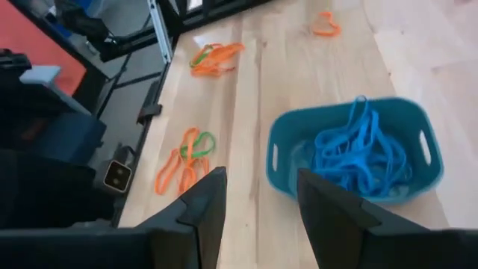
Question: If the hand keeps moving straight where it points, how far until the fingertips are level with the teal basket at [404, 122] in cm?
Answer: 14.8 cm.

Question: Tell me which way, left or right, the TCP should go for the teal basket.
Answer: Right.

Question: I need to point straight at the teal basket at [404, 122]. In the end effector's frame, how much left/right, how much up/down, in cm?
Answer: 16.4 cm to the right, then 2.1 cm down.

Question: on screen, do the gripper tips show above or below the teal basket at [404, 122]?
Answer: Below.

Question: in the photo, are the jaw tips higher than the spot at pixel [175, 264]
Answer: Yes.

